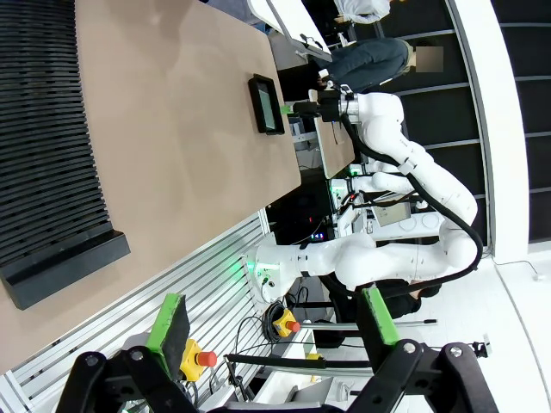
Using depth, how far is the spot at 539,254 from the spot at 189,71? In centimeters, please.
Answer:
532.2 centimeters
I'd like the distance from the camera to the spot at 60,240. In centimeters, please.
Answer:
31.7 centimeters
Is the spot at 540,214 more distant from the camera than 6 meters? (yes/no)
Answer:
no
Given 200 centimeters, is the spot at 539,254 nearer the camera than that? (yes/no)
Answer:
no
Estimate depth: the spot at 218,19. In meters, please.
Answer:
0.746 meters
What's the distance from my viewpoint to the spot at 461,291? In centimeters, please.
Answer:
366.3 centimeters
